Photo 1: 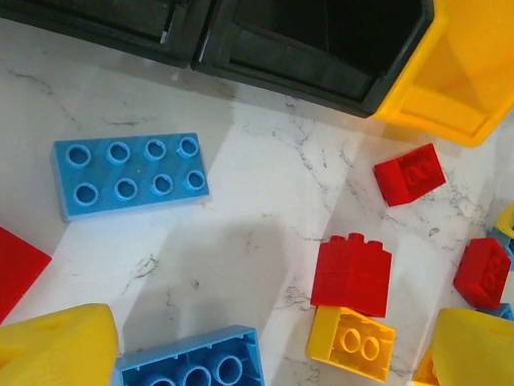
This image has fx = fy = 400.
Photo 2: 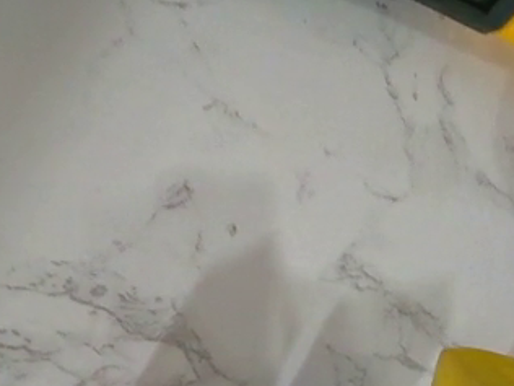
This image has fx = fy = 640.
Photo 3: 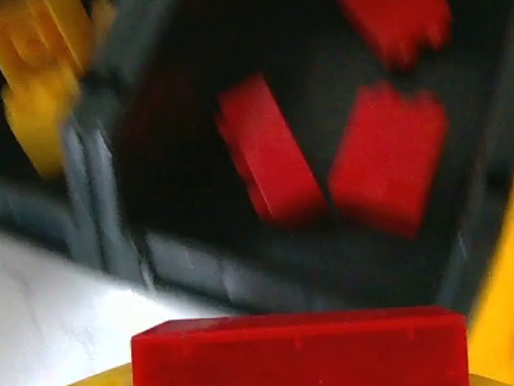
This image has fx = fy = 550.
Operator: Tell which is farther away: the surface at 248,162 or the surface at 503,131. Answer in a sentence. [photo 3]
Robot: As for the surface at 248,162 and the surface at 503,131, the farther away is the surface at 248,162.
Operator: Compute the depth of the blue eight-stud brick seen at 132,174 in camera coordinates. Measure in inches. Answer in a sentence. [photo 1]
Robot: The distance between the lens and the blue eight-stud brick seen at 132,174 is 7 inches.
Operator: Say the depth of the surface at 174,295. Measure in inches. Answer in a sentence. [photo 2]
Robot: Measured from the camera, the surface at 174,295 is 9 inches away.
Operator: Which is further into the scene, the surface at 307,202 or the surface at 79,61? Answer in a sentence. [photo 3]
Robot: Of the pair the surface at 307,202 and the surface at 79,61, the one farther out is the surface at 79,61.
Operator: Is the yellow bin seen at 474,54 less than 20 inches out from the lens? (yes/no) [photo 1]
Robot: yes
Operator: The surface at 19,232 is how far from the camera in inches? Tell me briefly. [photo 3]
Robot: The surface at 19,232 is at a depth of 8 inches.
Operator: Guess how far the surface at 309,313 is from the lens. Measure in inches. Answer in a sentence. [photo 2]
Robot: The camera is separated from the surface at 309,313 by 11 inches.
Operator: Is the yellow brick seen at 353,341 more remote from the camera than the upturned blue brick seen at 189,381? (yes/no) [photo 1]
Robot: yes
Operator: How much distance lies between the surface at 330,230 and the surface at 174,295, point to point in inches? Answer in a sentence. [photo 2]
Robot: Going straight from the surface at 330,230 to the surface at 174,295 covers 3 inches.
